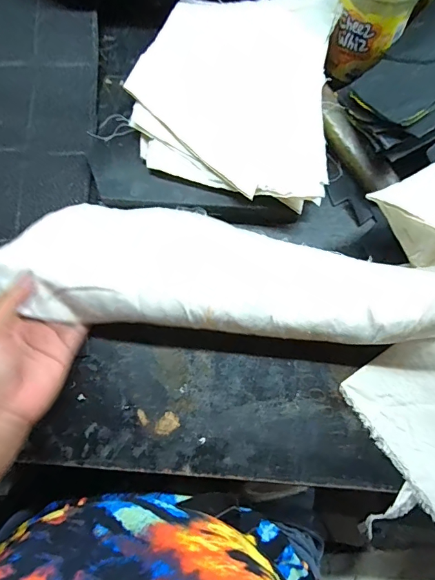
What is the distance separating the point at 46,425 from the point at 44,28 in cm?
42.6

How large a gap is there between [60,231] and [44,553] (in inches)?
10.31

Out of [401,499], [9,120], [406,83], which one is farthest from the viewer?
[9,120]

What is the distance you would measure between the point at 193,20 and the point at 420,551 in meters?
0.70

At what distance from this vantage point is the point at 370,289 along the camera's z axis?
0.36 metres

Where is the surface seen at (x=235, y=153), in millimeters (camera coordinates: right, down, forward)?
(18, -131, 417)

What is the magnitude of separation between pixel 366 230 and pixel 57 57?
383 mm

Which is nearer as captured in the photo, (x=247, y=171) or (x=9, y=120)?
(x=247, y=171)

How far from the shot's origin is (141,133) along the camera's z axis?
1.412 ft

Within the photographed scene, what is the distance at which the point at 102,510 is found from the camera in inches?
12.78

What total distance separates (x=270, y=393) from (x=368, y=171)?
0.25m

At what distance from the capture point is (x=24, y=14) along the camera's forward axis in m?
0.49

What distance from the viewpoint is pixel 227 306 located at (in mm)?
357

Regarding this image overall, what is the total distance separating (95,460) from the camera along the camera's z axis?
36.1cm

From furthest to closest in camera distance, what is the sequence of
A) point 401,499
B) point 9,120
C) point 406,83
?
1. point 9,120
2. point 406,83
3. point 401,499

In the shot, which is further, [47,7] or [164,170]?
[47,7]

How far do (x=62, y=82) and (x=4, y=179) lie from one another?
0.13 meters

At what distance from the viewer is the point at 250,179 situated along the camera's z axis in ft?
1.32

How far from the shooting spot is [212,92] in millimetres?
442

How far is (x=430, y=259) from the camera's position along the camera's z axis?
37.0cm

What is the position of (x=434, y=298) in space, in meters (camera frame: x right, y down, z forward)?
(0.181, 0.008, 0.343)

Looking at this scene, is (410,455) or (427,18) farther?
(427,18)

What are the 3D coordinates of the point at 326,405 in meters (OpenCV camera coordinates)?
(0.102, 0.108, 0.376)
